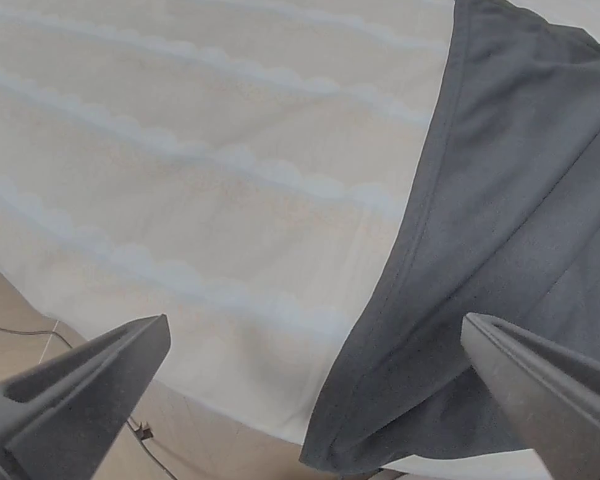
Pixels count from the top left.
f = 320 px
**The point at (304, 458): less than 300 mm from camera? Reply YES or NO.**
YES.

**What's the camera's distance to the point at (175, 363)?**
16.7 cm from the camera.

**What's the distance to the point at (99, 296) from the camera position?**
Approximately 16.9 cm.

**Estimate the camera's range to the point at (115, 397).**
I'd say 7.5 cm.

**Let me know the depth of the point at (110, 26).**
About 21.7 cm from the camera.

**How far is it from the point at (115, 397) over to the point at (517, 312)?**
About 19.7 cm apart.

